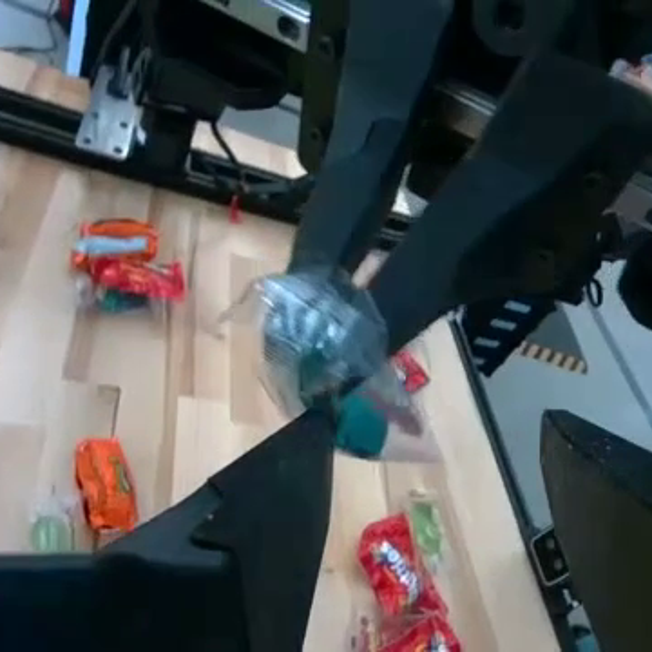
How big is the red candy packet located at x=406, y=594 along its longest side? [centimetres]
7.3 cm
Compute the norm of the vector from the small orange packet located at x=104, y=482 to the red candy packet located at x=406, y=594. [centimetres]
22.9 cm
